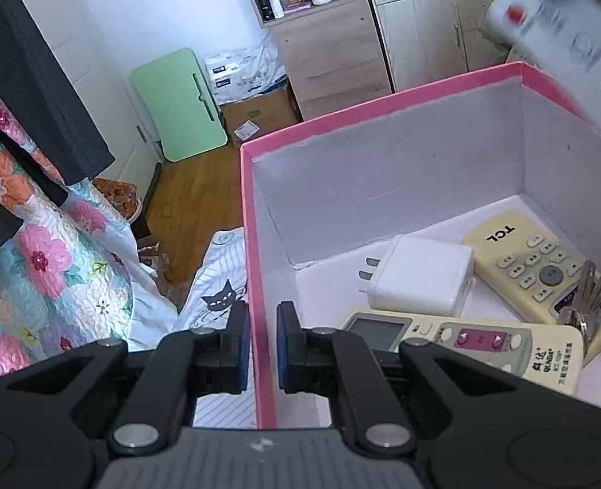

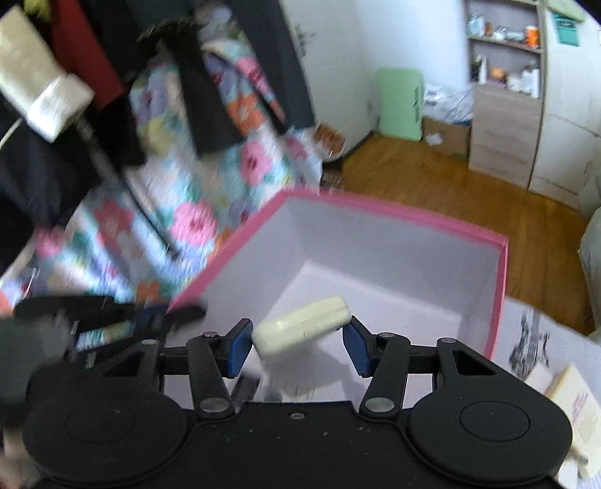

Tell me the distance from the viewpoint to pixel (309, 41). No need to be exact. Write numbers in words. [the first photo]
Sixty-seven inches.
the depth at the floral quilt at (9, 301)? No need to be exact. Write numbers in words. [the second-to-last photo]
Twenty-seven inches.
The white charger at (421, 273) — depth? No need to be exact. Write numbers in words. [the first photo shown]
Nine inches.
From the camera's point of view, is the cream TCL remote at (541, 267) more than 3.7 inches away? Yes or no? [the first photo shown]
Yes.
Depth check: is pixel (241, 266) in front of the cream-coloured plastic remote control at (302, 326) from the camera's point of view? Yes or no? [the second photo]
No.
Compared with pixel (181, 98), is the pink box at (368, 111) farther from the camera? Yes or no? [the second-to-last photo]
No.
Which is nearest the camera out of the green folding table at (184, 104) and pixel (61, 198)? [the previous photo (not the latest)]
Pixel (61, 198).
